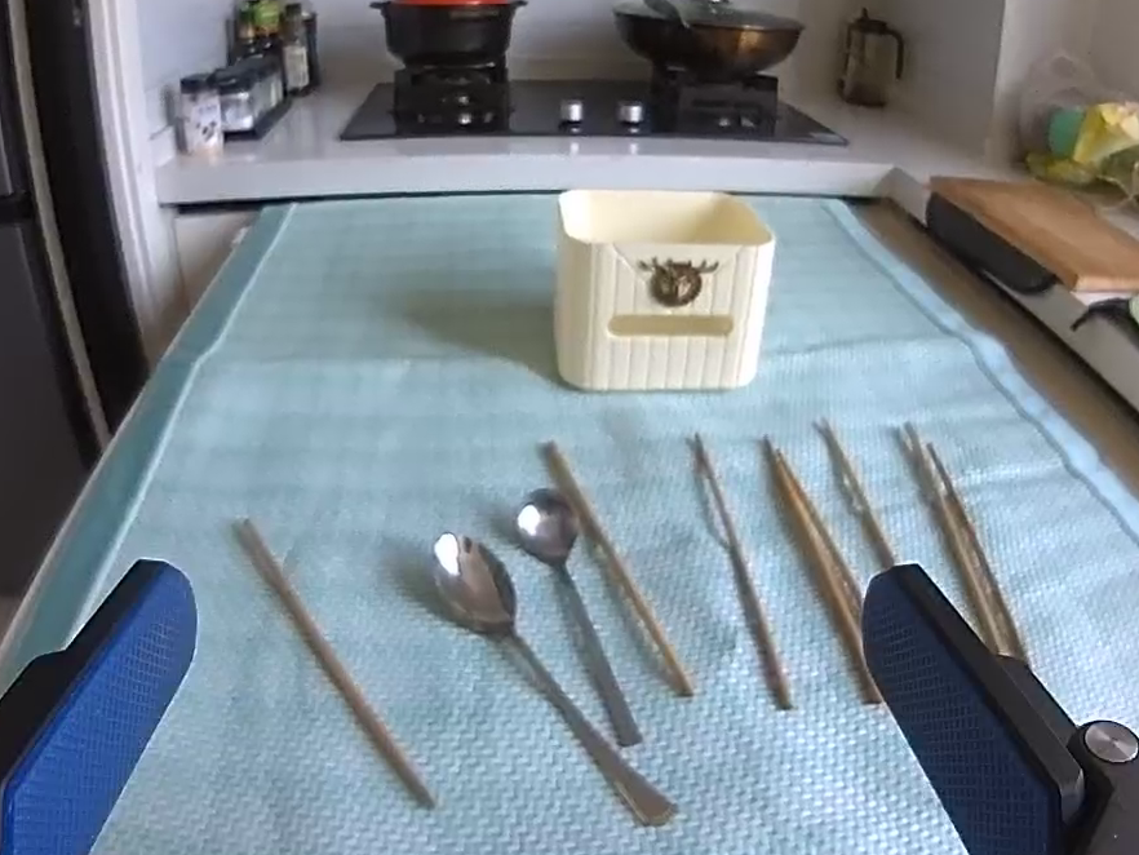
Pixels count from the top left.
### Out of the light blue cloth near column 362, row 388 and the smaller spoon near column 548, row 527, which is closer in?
the smaller spoon

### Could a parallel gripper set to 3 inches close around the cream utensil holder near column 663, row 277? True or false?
false

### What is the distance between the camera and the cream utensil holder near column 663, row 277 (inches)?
23.1 inches

